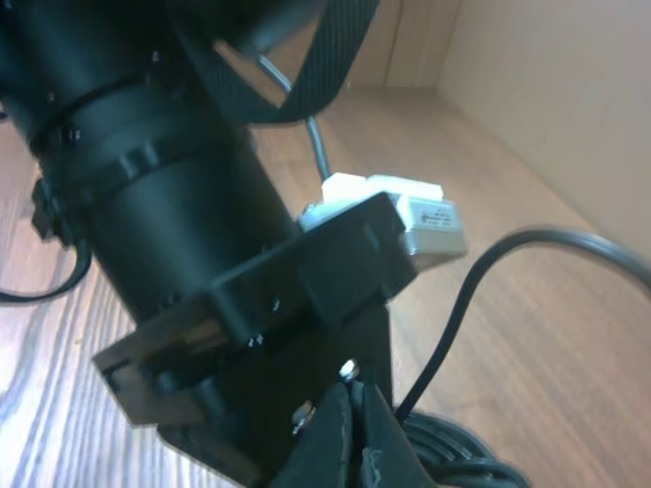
Q: Is the point at (x=543, y=199) or is the point at (x=212, y=378) the farther one from the camera?
A) the point at (x=212, y=378)
B) the point at (x=543, y=199)
A: B)
Q: The point at (x=212, y=378) from the point at (x=543, y=199), distance?
A) 59.3 cm
B) 30.6 cm
C) 222.8 cm
D) 114.9 cm
A: A)
Q: Which is closer to the camera if you compare the point at (x=429, y=271) and the point at (x=465, y=84)?
A) the point at (x=429, y=271)
B) the point at (x=465, y=84)
A: A)
Q: Which lies at the greater depth: the point at (x=408, y=232) or the point at (x=3, y=179)?
A) the point at (x=3, y=179)
B) the point at (x=408, y=232)
A: A)
Q: Depth to the point at (x=201, y=393), please.
A) 16.2 cm
B) 25.5 cm
C) 6.6 cm
D) 10.3 cm
A: D)
Q: Straight-line distance, the point at (x=408, y=232) to the point at (x=3, y=179)?
A) 13.2 cm
B) 25.6 cm
C) 49.4 cm
D) 95.4 cm
A: C)
